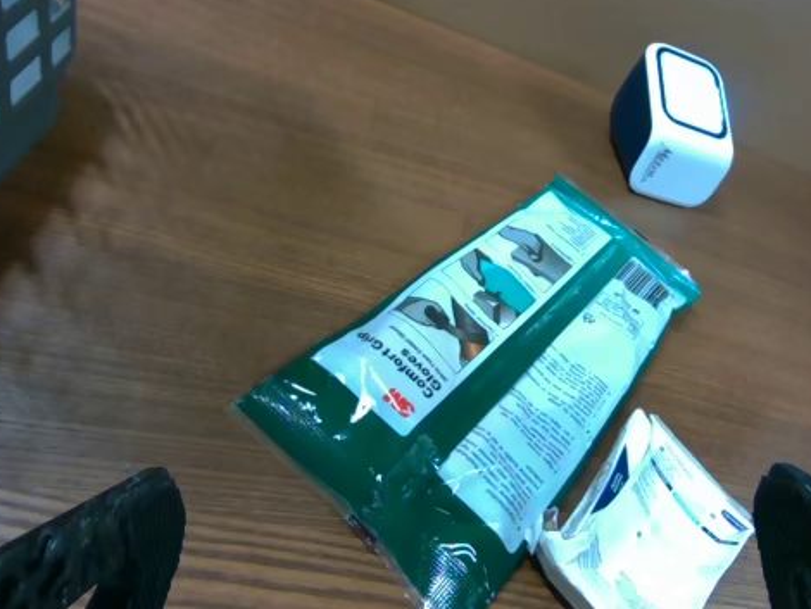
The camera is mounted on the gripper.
> How far must the fingertips go to be at the packet at (439, 413)? Round it.
17cm
